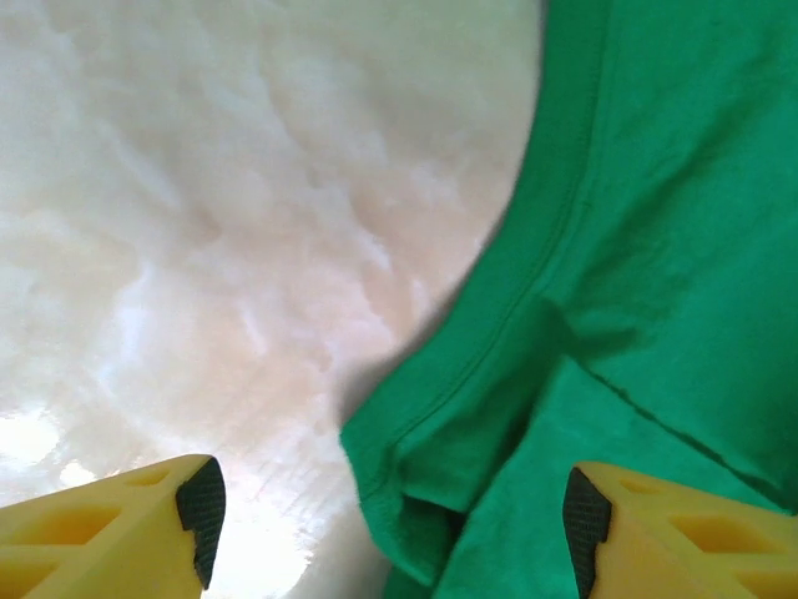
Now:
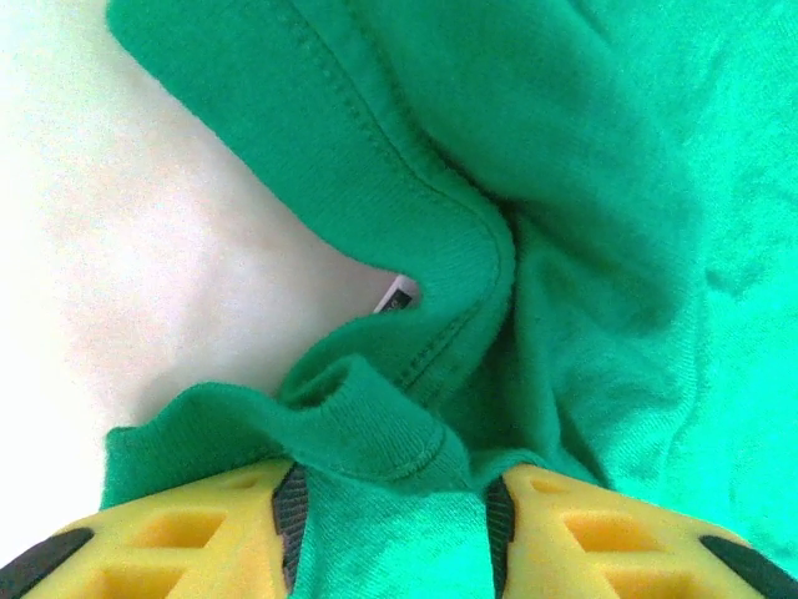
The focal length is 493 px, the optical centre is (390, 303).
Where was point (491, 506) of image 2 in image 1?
on the gripper
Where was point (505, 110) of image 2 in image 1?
out of view
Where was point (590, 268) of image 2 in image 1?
out of view
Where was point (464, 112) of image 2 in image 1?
out of view
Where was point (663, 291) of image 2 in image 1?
out of view
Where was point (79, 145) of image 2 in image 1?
out of view
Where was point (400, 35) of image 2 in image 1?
out of view
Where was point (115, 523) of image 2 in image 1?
on the gripper
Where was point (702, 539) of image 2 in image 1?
on the gripper
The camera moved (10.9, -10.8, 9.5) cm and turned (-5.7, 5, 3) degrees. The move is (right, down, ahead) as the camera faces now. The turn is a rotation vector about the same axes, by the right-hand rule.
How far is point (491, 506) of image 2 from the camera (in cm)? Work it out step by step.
In image 1: it moves with the camera, so can't triangulate
Depth ≈ 9.1 cm
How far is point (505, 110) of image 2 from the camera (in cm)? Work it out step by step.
In image 1: out of view, so can't triangulate
Depth ≈ 7.6 cm
